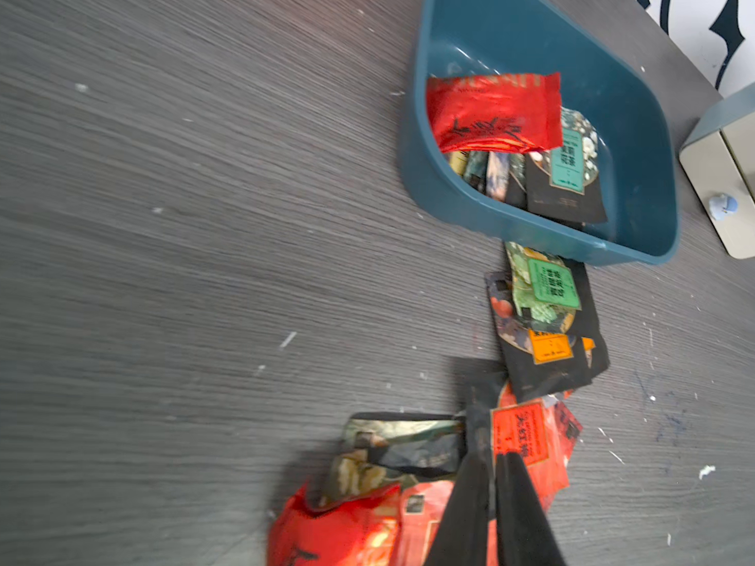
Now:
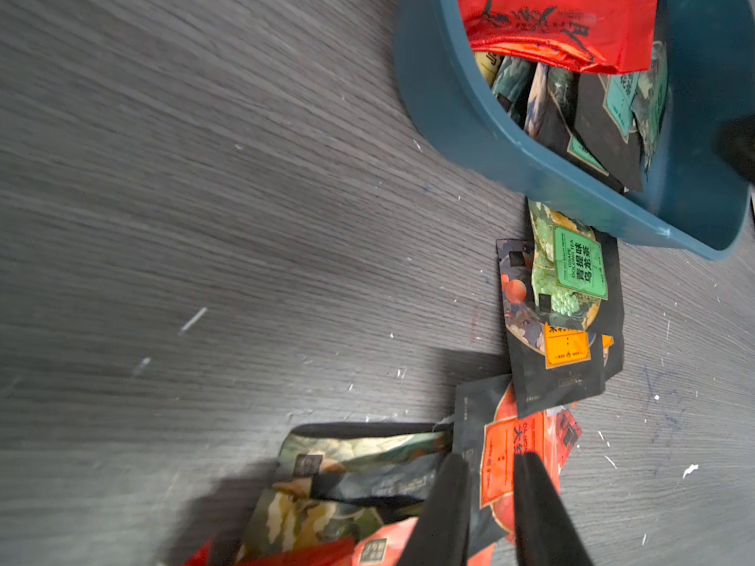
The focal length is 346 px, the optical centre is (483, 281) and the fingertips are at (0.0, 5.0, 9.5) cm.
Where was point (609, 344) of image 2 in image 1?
[591, 346]
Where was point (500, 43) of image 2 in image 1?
[466, 144]
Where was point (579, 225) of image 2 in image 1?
[548, 256]
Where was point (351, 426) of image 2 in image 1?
[391, 415]
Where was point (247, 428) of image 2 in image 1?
[322, 414]
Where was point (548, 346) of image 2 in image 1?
[534, 347]
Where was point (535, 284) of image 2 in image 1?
[516, 300]
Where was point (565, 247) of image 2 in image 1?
[538, 272]
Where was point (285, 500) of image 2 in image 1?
[350, 463]
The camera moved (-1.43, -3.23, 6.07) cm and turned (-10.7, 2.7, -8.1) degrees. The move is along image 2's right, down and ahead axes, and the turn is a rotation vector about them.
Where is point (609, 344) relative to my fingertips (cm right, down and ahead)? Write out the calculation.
Same point in image 1: (591, 346)
Lens distortion: small
Without the rotation = (591, 346) rotated by (10.7, -2.7, 8.1) degrees = (566, 293)
Shift in y = 293 - 344 = -51 px
Pixels from centre = 293 - 281 = 12 px
Depth = (focal length * move down - pixels from centre * move ahead) / shift = (346 * (-3.23) - 12 * 6.07) / (-51) = (-1117.58 - 72.84) / (-51) = -1190.42 / (-51) = 23.3 cm
Right of the camera ~ 8.5 cm
Down from the camera ~ 3.9 cm
Offset = (right, down, depth) - fingertips = (8.5, 3.9, 23.3) - (0.0, 5.0, 9.5) = (8.5, -1.1, 13.8) cm
Would closing now pinch that exact spot? no
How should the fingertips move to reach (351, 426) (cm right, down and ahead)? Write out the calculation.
Same point in image 1: (391, 415)
Lens distortion: small
Without the rotation = (391, 415) rotated by (10.7, -2.7, 8.1) degrees = (365, 332)
Shift in y = 332 - 426 = -94 px
Pixels from centre = 332 - 281 = 51 px
Depth = (focal length * move down - pixels from centre * move ahead) / shift = (346 * (-3.23) - 51 * 6.07) / (-94) = (-1117.58 - 309.57) / (-94) = -1427.15 / (-94) = 15.2 cm
Right of the camera ~ -5.8 cm
Down from the camera ~ 6.0 cm
Offset = (right, down, depth) - fingertips = (-5.8, 6.0, 15.2) - (0.0, 5.0, 9.5) = (-5.8, 1.0, 5.7) cm
Would closing now pinch that exact spot? no
